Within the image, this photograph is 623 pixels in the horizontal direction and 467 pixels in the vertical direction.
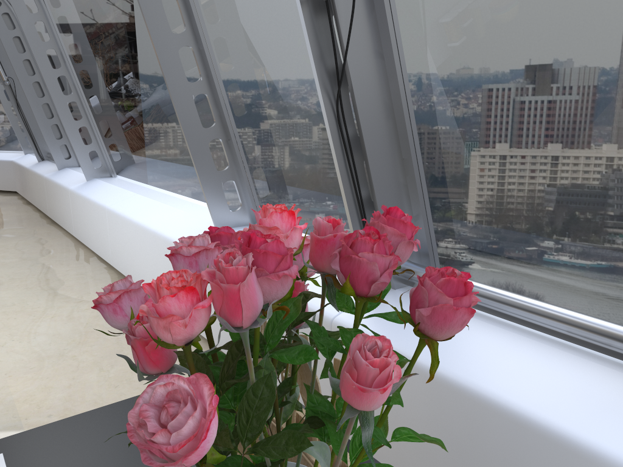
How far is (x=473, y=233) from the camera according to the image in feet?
7.25

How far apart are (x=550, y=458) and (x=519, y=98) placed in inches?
44.2

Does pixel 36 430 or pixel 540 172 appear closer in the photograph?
pixel 36 430

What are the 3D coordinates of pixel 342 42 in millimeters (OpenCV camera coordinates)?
(118, -720, 2031)

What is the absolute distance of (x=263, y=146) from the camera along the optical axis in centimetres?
330

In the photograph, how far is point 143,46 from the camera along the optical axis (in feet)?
13.6

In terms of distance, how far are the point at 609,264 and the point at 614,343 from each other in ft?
0.84

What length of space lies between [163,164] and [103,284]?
1.21 metres

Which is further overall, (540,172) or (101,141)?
(101,141)

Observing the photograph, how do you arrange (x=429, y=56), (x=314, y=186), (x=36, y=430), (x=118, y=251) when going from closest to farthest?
1. (x=36, y=430)
2. (x=429, y=56)
3. (x=314, y=186)
4. (x=118, y=251)

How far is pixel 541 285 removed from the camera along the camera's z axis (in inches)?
80.5

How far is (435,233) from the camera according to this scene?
2394mm

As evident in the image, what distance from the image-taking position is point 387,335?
7.07 feet

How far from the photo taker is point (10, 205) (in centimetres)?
897

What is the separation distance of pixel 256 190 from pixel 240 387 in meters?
3.16

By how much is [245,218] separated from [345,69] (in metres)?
1.87

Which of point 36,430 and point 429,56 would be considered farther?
point 429,56

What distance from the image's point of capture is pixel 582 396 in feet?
5.34

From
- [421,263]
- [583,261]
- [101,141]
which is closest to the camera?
[583,261]

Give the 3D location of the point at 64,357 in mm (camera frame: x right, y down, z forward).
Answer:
(-1577, 791, 3448)

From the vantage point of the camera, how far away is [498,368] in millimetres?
1823

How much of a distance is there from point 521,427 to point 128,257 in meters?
3.87

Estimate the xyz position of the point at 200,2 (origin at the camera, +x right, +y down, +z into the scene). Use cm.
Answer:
(-65, -136, 318)
